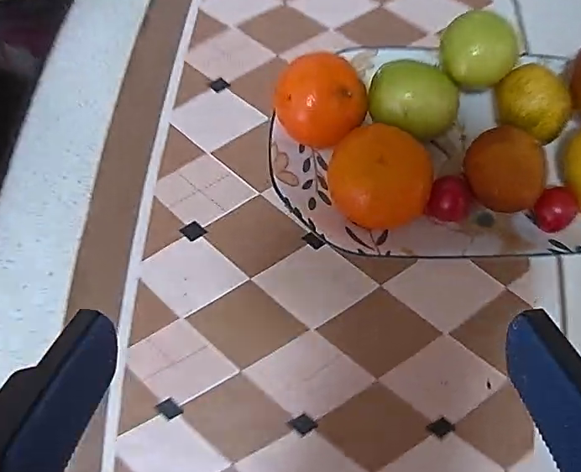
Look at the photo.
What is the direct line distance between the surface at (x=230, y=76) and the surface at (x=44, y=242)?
About 0.191 m
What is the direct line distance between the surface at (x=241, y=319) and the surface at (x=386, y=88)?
About 0.171 m
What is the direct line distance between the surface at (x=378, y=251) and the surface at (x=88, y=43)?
About 0.313 m
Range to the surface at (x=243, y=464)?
About 0.292 m
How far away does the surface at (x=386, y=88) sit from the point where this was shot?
About 0.305 m
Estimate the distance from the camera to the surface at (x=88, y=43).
About 0.411 m
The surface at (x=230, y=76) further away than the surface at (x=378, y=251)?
Yes
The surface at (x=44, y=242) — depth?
About 0.350 m
